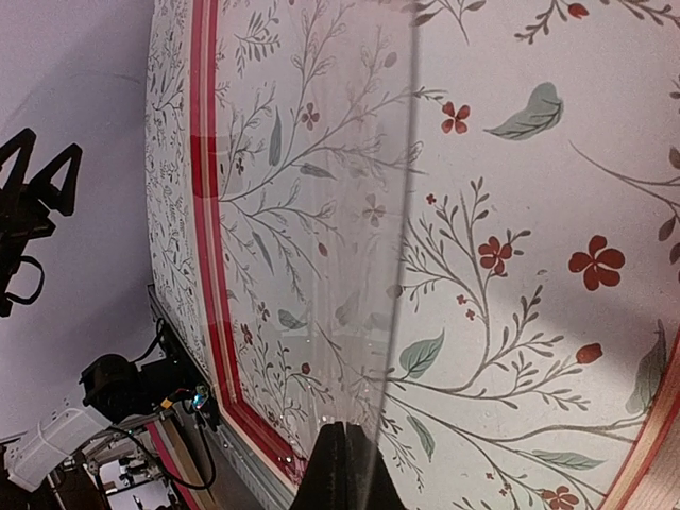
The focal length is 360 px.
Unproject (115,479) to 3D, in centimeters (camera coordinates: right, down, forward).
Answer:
(-244.9, 244.4, 284.0)

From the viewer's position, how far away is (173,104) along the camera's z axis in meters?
0.34

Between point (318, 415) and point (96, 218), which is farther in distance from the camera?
point (96, 218)

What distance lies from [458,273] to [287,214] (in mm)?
111

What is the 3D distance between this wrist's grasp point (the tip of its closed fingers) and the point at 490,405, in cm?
6.5

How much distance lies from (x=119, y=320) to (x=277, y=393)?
49.6 cm

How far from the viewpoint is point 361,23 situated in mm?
138

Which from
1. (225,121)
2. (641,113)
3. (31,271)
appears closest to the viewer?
(641,113)

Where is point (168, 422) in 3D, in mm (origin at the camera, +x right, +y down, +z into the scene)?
(-386, 376, 681)

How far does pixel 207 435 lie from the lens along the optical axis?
0.49m

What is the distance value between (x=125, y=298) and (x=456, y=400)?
2.091 ft

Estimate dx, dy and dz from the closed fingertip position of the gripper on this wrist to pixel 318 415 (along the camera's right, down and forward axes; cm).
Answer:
(-1.7, 5.5, 12.9)

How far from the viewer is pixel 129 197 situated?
53.4 cm

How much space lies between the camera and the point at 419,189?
135mm

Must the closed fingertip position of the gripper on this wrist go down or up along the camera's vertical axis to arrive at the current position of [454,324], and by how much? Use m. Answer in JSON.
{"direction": "up", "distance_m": 0.025}

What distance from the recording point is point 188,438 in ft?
2.08

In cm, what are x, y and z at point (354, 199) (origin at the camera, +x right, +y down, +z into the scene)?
(0.5, -2.4, 16.2)

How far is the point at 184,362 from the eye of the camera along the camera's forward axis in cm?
46.1

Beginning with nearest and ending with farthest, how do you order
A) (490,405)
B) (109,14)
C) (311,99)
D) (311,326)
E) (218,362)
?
(490,405)
(311,99)
(311,326)
(218,362)
(109,14)

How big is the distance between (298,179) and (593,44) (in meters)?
0.15

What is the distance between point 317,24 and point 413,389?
18.3 cm

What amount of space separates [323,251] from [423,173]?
73 mm

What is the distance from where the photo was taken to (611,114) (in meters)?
0.08

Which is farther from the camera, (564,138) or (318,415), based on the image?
(318,415)

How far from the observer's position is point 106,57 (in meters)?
0.43

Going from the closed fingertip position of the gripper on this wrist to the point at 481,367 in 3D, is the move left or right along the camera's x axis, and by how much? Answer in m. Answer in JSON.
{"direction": "right", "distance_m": 0.052}

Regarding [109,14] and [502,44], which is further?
[109,14]
